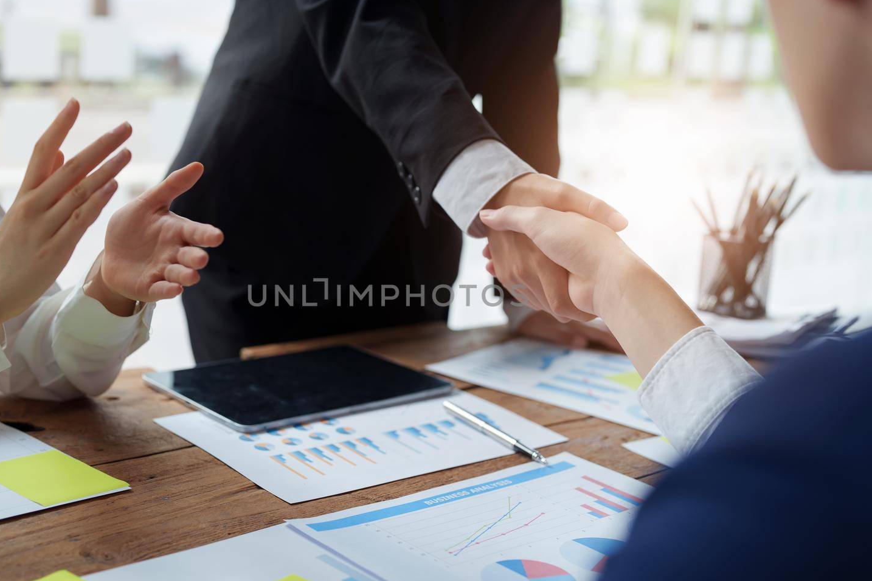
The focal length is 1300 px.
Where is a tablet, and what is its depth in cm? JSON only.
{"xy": [297, 388], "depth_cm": 113.0}
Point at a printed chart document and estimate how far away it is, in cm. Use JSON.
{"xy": [359, 445], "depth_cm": 101.3}
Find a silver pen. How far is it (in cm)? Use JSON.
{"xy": [495, 432], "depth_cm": 103.9}
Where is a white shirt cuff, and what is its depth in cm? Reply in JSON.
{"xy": [695, 388], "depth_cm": 86.9}
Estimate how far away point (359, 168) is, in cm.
135.3
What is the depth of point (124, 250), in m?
1.025
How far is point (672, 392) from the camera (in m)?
0.878
